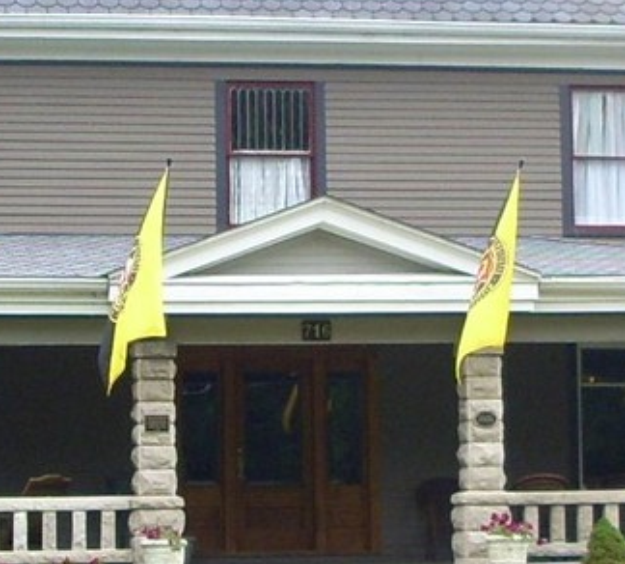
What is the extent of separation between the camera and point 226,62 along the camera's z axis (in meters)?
26.2

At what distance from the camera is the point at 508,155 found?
26.7 metres

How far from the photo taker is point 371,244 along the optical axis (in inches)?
911

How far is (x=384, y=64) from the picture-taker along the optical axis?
2641cm

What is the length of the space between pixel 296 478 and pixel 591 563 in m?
4.67

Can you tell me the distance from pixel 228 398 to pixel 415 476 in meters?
2.15

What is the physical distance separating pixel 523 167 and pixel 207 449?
445cm

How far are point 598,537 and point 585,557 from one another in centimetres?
26

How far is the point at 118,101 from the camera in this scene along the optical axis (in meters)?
26.1

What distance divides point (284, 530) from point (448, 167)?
4.19 metres

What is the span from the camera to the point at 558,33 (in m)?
26.3

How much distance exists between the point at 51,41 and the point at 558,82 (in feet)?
18.0

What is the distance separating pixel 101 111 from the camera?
85.4 ft

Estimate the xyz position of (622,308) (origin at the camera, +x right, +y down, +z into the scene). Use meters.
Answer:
(2.91, 0.24, 23.67)

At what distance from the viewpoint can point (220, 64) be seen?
26205 mm

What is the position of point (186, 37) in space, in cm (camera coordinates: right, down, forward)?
(-130, -251, 2572)

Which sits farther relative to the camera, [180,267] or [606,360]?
[606,360]

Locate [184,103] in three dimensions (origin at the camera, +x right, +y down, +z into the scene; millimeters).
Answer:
(-1342, -1866, 26159)

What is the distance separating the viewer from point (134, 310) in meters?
21.1

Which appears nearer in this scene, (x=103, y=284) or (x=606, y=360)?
(x=103, y=284)

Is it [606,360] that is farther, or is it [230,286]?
[606,360]
